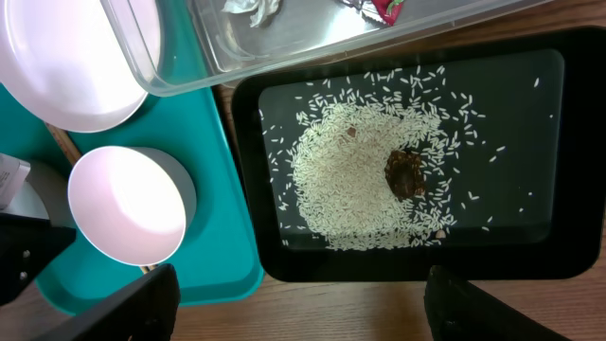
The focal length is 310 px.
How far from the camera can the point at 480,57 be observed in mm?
241

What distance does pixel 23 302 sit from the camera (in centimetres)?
42.1

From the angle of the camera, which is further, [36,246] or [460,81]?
[36,246]

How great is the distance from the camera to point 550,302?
0.291m

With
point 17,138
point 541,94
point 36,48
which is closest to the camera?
point 541,94

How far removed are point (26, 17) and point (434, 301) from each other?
1.330 ft

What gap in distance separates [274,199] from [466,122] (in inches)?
7.35

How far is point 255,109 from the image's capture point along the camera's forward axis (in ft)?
0.929

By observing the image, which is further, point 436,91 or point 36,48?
point 36,48

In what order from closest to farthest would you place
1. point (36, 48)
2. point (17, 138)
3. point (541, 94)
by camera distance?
point (541, 94), point (36, 48), point (17, 138)

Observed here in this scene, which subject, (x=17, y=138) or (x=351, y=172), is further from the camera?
(x=17, y=138)

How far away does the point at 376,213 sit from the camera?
291mm

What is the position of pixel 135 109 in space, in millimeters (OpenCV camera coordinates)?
(-153, -56, 284)

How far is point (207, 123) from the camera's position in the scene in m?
0.296

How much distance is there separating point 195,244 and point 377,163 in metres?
0.215

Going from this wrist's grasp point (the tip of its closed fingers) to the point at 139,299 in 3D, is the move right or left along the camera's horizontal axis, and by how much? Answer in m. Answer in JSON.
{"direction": "left", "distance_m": 0.038}

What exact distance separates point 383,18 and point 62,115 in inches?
12.50

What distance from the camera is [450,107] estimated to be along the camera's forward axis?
255 millimetres

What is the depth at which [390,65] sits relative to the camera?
25.3 centimetres

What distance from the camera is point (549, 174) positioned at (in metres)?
0.256

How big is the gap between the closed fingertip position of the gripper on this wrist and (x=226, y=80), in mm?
129

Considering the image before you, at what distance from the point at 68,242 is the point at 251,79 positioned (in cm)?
25.8

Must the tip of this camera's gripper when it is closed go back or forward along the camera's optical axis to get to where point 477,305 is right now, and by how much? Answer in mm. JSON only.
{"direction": "back", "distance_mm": 27}

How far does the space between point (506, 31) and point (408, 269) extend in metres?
0.212

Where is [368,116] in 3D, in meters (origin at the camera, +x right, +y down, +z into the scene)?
(0.060, -0.046, 0.268)

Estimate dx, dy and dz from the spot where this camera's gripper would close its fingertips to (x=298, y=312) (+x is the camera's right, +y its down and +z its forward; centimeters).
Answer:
(-0.2, 12.6, 25.1)

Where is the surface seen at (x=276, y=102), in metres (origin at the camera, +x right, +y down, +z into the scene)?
(-0.021, -0.061, 0.280)
